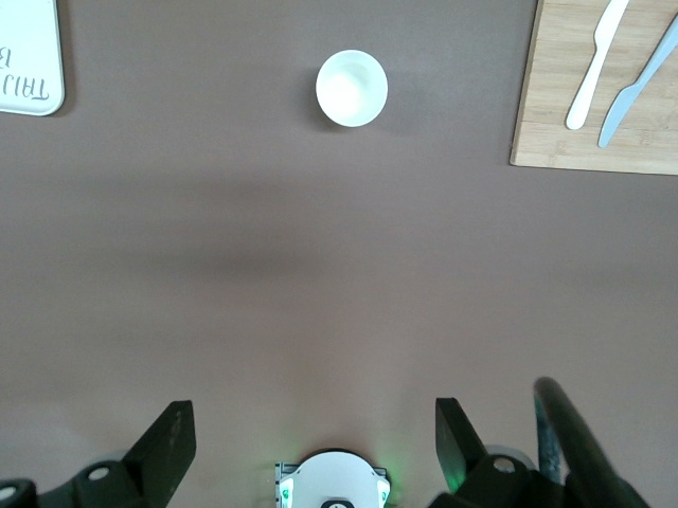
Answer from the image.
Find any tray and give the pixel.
(29, 58)
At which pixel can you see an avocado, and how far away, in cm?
No avocado in view
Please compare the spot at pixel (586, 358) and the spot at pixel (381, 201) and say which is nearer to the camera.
The spot at pixel (381, 201)
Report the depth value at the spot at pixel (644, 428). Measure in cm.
68 centimetres
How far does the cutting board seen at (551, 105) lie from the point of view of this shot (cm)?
51 centimetres
